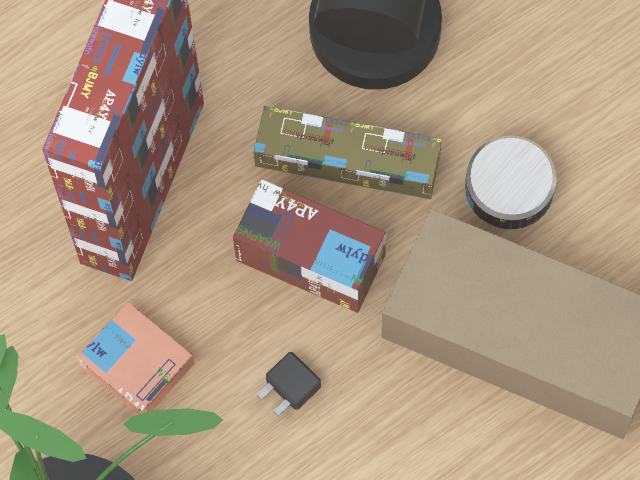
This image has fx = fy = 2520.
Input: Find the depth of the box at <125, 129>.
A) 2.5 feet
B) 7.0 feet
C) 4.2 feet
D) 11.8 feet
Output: B
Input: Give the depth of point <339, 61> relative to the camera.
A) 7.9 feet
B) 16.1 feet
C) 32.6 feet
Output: A
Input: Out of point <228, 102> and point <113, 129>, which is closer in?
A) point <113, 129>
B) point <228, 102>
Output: A
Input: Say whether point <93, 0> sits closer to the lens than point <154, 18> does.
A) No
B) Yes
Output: A
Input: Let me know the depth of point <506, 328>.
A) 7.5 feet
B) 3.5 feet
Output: A
